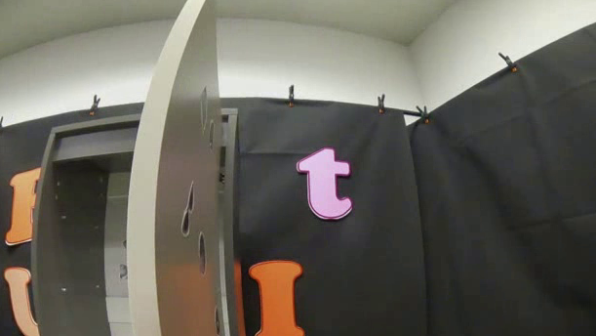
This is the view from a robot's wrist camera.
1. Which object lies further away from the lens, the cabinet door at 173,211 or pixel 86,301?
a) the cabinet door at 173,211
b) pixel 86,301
b
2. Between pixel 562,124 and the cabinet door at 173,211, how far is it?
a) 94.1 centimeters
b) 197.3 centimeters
a
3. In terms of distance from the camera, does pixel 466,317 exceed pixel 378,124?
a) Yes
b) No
b
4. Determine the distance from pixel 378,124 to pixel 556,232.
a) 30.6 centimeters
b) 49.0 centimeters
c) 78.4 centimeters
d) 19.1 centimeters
c
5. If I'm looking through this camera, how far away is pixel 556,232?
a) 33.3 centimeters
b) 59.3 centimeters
b
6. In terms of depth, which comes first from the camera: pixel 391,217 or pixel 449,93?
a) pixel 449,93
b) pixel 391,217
b
